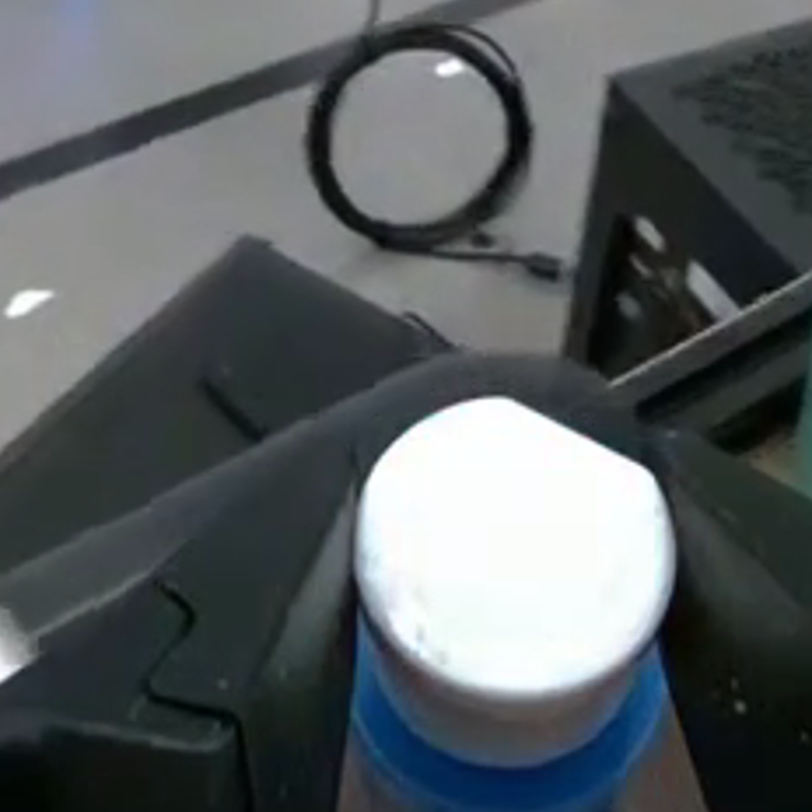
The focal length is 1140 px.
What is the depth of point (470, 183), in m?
1.529
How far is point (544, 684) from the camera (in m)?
0.088
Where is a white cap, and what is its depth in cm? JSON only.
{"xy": [519, 558], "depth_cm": 9.4}
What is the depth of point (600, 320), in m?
0.961
